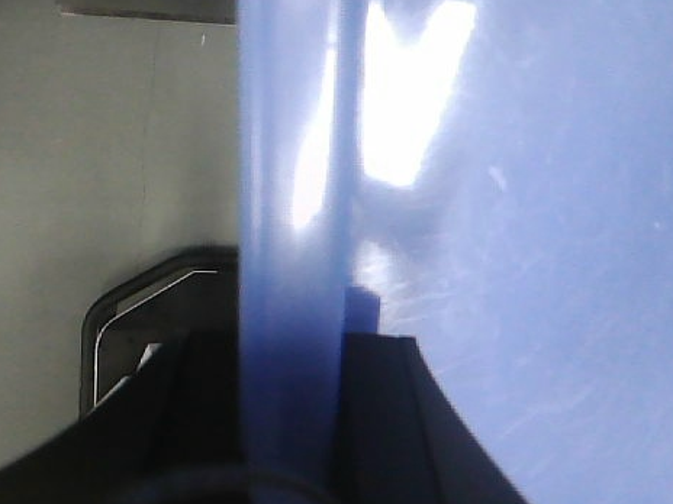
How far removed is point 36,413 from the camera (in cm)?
105.9

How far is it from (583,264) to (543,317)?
1.4 cm

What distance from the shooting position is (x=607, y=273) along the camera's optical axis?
161mm

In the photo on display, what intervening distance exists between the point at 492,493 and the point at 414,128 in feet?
0.26

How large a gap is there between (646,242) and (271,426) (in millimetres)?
107

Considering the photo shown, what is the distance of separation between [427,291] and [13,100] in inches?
35.22

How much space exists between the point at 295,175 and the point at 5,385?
3.326 feet

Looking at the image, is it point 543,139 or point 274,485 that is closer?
point 274,485

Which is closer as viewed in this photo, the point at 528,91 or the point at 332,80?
the point at 332,80

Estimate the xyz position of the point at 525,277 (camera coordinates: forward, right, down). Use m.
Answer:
(0.156, 0.040, 0.005)

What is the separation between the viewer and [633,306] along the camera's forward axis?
170 millimetres

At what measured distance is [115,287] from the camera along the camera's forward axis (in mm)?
987

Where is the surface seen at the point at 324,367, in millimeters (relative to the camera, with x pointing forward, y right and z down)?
(99, -2, 16)

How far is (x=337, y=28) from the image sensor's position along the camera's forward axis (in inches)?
3.61

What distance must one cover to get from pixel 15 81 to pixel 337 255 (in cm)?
95.4

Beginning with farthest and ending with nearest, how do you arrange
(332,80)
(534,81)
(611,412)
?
1. (611,412)
2. (534,81)
3. (332,80)

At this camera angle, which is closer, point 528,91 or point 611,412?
point 528,91

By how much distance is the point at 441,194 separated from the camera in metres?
0.15

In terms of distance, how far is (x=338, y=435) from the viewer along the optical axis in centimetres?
9.6

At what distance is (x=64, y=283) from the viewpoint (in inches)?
39.20

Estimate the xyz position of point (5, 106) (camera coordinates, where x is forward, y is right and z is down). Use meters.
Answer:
(0.889, -0.425, -0.187)

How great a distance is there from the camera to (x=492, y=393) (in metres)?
0.18

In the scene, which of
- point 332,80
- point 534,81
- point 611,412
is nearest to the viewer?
point 332,80
